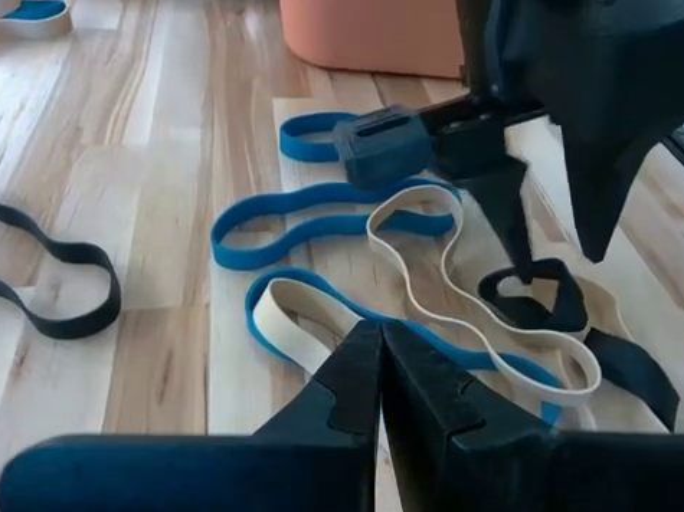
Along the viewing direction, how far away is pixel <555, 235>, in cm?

Around 29.8 cm

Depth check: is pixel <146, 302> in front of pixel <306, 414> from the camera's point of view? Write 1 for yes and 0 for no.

0

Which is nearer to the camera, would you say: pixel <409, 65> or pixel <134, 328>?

Pixel <134, 328>

